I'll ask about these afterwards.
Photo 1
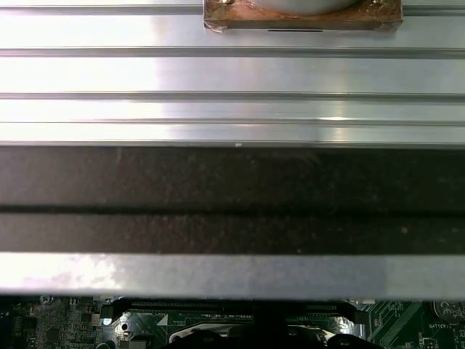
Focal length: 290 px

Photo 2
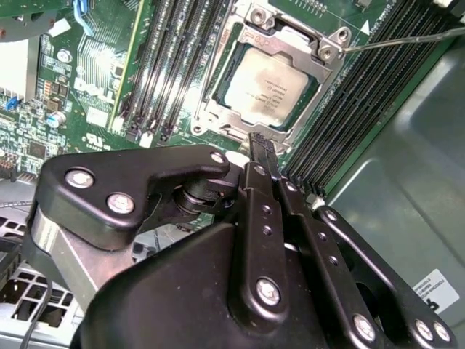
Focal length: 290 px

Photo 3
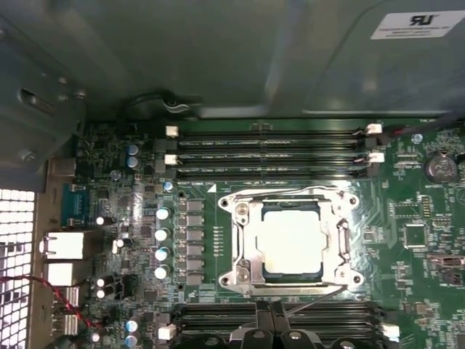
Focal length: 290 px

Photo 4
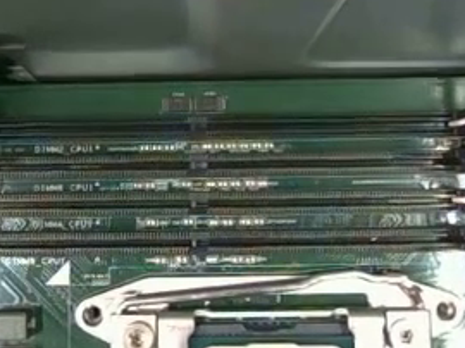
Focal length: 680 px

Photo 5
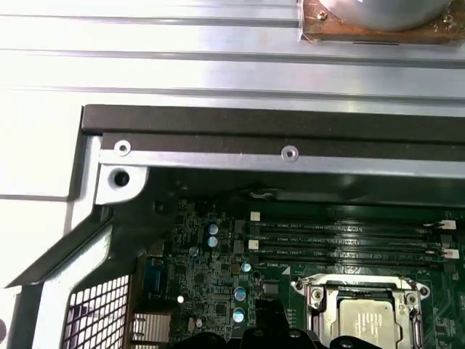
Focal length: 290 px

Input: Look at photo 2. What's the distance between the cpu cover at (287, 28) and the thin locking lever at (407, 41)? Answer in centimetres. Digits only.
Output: 6.1
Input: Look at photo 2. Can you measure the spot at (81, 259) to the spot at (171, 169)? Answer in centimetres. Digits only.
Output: 3.9
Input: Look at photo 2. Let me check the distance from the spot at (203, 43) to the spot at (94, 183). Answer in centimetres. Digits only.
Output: 12.7
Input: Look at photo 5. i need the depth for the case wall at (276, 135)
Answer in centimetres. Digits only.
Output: 8.5
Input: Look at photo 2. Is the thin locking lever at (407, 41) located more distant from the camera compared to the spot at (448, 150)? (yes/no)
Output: No
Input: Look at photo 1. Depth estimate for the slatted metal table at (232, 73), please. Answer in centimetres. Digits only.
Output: 23.1
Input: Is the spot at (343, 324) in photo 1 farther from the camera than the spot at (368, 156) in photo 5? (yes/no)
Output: Yes
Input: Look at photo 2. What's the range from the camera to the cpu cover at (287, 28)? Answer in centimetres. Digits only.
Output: 15.9
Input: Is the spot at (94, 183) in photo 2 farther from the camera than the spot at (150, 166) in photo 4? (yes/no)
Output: No
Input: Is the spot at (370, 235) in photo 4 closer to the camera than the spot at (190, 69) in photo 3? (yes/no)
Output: No
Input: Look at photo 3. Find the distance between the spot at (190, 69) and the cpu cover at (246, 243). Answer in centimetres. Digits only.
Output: 12.1
